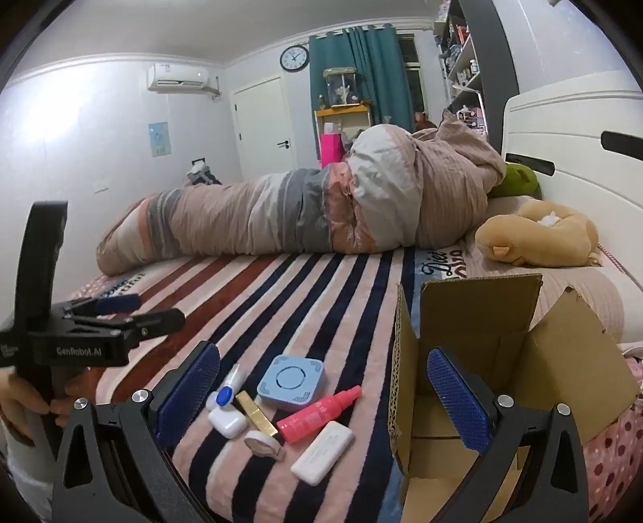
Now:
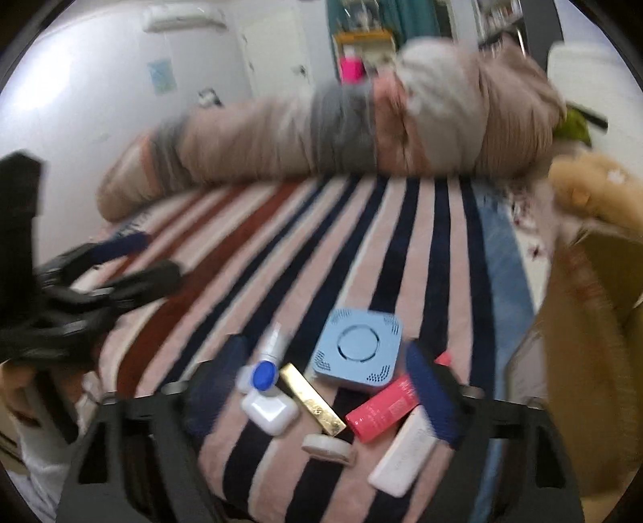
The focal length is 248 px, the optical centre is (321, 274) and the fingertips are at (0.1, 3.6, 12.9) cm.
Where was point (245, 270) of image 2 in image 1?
[218, 328]
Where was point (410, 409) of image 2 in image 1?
[325, 422]
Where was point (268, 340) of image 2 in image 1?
[230, 376]
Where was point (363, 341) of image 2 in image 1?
[294, 376]
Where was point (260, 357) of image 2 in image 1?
[223, 385]
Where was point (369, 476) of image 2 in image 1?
[291, 466]
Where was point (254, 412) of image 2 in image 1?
[216, 422]
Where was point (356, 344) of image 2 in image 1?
[289, 378]
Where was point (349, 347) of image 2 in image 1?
[283, 380]
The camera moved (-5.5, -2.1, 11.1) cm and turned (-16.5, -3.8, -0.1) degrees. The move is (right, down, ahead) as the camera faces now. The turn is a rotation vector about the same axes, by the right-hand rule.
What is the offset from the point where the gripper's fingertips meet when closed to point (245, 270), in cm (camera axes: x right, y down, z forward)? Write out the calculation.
Same point in image 1: (218, 328)
Lens distortion: too large to triangulate
Estimated depth ≈ 36.9 cm
Right of the camera ≈ -11.6 cm
Down from the camera ≈ -0.5 cm
From the fingertips = (right, down, depth) − fingertips = (-11.6, -0.5, 36.9) − (0.1, 3.6, 12.9) = (-11.7, -4.1, 24.0) cm
If I closed now, would that point be between the fingertips? no
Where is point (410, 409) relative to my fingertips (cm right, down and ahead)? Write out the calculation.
Same point in image 1: (325, 422)
Lens distortion: too large to triangulate
Estimated depth ≈ 17.2 cm
Right of the camera ≈ 7.3 cm
Down from the camera ≈ 11.1 cm
From the fingertips = (right, down, depth) − fingertips = (7.3, 11.1, 17.2) − (0.1, 3.6, 12.9) = (7.2, 7.5, 4.3) cm
If I closed now, would that point be between the fingertips? no
